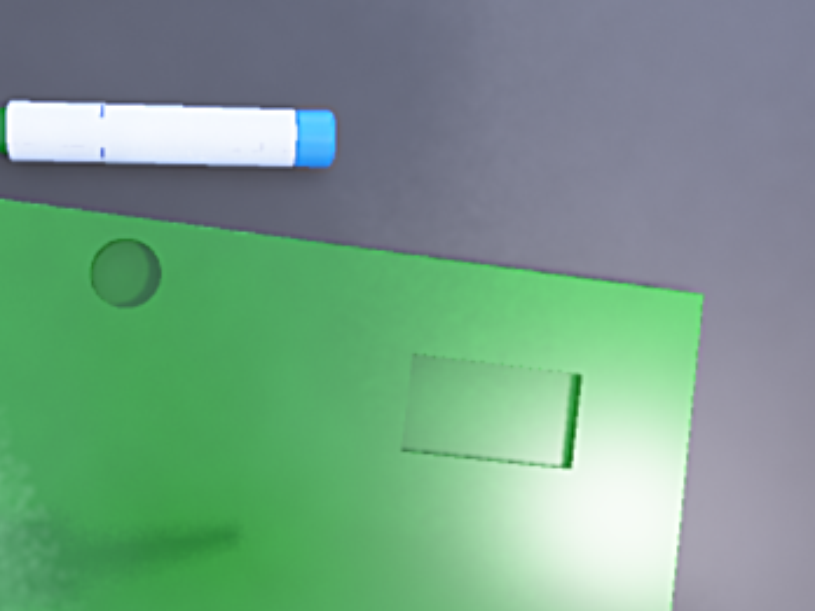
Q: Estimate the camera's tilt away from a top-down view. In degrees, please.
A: 13 deg
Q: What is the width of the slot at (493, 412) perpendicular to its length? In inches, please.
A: 1 inch
